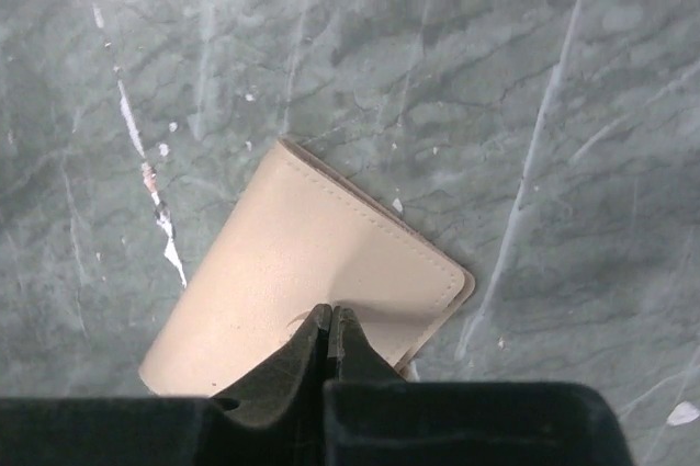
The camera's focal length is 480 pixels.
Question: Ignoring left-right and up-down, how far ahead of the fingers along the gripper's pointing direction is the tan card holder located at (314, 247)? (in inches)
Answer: Approx. 1.0 inches

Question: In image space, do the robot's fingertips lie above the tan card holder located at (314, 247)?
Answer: No

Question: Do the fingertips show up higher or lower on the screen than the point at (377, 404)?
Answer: Higher

